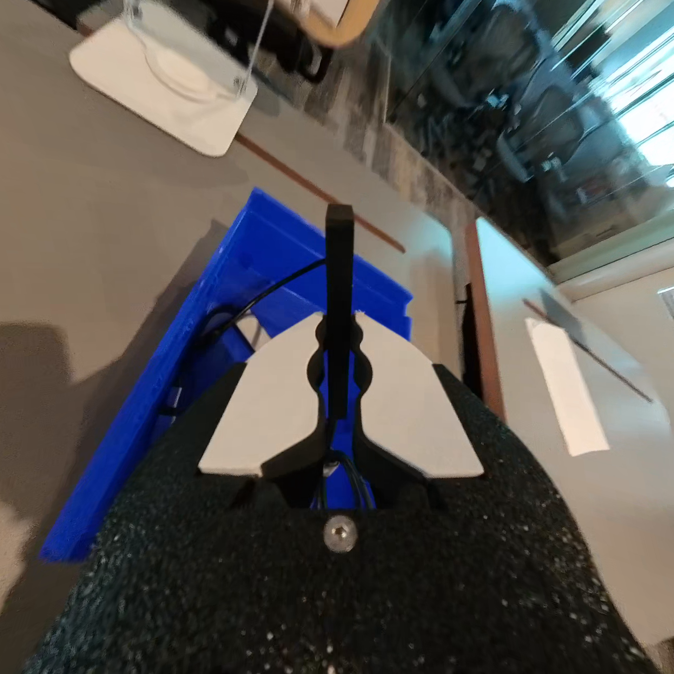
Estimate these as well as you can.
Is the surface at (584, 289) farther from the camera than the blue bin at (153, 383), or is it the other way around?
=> The surface at (584, 289) is the farther one.
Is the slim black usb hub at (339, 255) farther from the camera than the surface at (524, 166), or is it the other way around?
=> The surface at (524, 166) is the farther one.
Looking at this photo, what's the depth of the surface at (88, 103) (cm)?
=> Around 30.5cm.
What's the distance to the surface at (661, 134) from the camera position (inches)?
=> Close to 133.7in.
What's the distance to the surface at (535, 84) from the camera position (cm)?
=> About 257.8cm from the camera.
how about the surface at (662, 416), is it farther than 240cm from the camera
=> no
